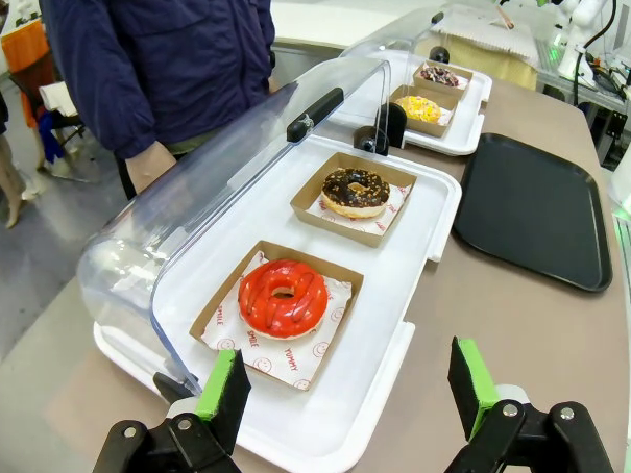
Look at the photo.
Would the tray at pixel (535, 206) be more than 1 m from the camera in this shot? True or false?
false

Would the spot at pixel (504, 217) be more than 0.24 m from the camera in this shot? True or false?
true

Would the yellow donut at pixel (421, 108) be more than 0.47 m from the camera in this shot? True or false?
true

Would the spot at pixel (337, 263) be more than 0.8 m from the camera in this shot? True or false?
false

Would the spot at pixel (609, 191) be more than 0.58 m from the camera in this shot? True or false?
true

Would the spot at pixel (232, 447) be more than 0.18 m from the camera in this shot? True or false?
false

